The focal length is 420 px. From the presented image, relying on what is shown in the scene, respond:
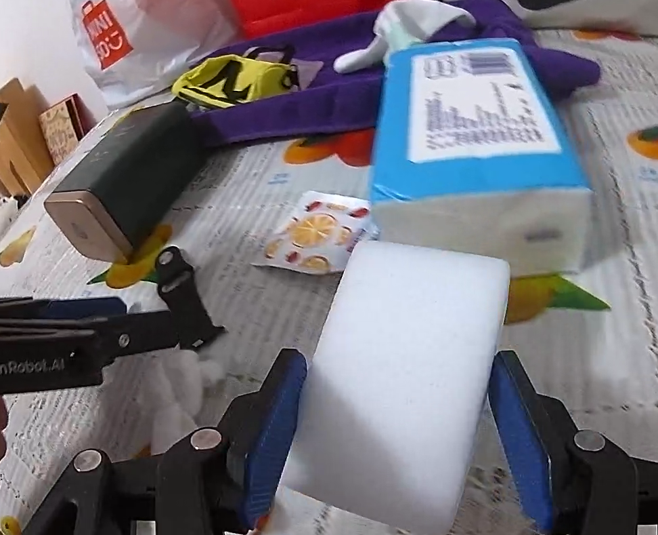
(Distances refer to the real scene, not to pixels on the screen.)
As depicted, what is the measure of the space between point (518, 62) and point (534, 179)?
107 mm

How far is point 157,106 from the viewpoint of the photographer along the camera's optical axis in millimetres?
312

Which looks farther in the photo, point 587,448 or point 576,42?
point 576,42

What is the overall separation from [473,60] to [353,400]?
200 millimetres

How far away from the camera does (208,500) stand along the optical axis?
0.220 ft

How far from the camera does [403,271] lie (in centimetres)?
12.4

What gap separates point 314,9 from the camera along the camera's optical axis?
452mm

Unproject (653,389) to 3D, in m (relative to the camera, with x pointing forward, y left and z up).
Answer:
(0.121, -0.124, -0.050)

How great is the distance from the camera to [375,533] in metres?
0.127

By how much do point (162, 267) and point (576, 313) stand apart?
0.796ft

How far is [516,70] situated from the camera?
0.193 meters

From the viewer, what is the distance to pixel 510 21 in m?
0.309

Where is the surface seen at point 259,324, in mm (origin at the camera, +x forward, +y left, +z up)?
(208, 35, -29)

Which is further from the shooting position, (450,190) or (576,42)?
(576,42)

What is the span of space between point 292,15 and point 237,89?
0.204 m

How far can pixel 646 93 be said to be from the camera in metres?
0.244

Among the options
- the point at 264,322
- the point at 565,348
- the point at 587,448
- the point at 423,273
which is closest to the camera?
the point at 587,448

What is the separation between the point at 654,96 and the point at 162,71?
580 mm

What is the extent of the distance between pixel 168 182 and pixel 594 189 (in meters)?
0.299

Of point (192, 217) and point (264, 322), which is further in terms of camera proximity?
point (192, 217)

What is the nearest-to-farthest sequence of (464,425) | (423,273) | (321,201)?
(464,425), (423,273), (321,201)

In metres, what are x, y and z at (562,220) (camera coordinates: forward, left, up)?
(0.147, -0.093, 0.019)

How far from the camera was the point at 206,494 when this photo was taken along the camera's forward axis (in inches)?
2.67
